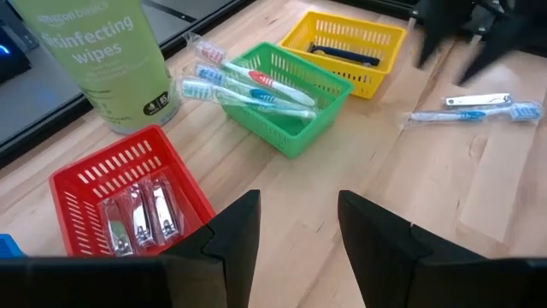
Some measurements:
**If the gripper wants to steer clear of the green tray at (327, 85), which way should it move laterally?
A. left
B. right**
A

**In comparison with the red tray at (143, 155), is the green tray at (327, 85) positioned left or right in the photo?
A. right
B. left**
A

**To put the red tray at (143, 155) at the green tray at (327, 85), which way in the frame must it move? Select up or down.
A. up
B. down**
A

